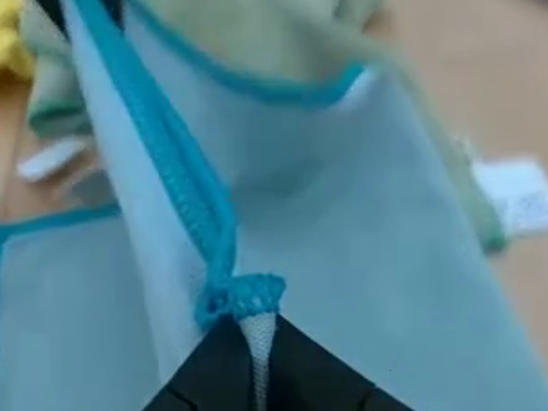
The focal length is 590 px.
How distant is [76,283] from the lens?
0.22 metres

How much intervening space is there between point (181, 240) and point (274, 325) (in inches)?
1.28

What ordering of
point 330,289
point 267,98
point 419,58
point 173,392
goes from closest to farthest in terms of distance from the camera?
1. point 173,392
2. point 330,289
3. point 267,98
4. point 419,58

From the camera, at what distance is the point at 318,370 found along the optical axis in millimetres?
80

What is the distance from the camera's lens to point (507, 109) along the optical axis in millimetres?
277

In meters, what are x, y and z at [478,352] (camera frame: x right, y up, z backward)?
(0.062, -0.045, -0.187)

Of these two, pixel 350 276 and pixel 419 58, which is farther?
pixel 419 58

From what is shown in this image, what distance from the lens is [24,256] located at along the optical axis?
237 mm

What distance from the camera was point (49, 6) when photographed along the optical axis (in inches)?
7.02

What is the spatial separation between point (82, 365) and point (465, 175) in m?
0.16

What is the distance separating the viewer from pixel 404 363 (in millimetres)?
187

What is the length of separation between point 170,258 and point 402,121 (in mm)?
153

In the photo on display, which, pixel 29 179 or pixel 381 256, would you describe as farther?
pixel 29 179

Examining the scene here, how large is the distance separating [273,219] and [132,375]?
0.08 m

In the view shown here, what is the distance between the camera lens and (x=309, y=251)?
0.727 ft

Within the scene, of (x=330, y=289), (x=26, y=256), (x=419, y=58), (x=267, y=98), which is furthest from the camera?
(x=419, y=58)

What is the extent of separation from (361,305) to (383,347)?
1.7 centimetres

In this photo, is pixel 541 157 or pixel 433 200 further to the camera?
pixel 541 157

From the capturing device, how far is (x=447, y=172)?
0.784ft

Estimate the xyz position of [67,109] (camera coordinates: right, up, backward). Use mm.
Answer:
(-105, 49, -288)

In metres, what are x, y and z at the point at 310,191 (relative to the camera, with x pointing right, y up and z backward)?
(0.014, 0.005, -0.241)

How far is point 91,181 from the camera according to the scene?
26.6 cm

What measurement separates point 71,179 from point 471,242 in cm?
17.4
